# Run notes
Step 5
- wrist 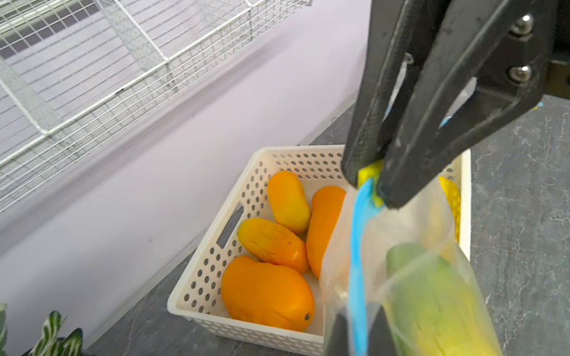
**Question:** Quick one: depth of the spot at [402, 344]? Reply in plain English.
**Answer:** The camera's distance to the spot at [402, 344] comes out to 3.9 inches.

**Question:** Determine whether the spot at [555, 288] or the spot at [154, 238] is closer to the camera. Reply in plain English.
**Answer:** Looking at the spot at [555, 288] and the spot at [154, 238], what sits nearer the lens is the spot at [555, 288].

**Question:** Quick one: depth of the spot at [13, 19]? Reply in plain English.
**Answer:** Looking through the camera, the spot at [13, 19] is about 16.5 inches away.

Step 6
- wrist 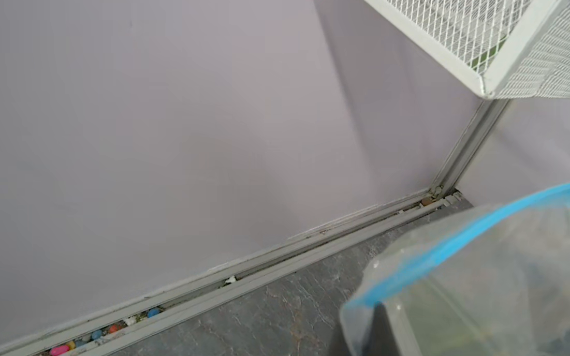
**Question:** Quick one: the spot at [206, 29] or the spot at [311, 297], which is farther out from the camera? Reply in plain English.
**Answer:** Between the spot at [311, 297] and the spot at [206, 29], the one lying at greater depth is the spot at [311, 297].

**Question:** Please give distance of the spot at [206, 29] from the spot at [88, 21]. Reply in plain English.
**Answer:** As the crow flies, the spot at [206, 29] to the spot at [88, 21] is 2.8 inches.

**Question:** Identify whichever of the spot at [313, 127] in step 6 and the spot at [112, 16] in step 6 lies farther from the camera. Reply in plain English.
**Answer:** Seen from the camera, of the spot at [313, 127] in step 6 and the spot at [112, 16] in step 6 the further one is the spot at [313, 127] in step 6.

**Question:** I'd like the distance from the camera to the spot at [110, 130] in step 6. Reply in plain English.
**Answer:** The estimated depth of the spot at [110, 130] in step 6 from the camera is 10.8 inches.

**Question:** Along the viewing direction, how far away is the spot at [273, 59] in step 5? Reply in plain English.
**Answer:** The spot at [273, 59] in step 5 has a depth from the camera of 25.0 inches.

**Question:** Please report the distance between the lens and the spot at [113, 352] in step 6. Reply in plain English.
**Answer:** The range from the camera to the spot at [113, 352] in step 6 is 13.1 inches.

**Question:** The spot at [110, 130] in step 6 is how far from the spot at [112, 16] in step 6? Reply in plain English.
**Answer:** distance from the spot at [112, 16] in step 6 to the spot at [110, 130] in step 6 is roughly 3.1 inches

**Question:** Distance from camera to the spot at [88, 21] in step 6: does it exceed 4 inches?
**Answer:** Yes.

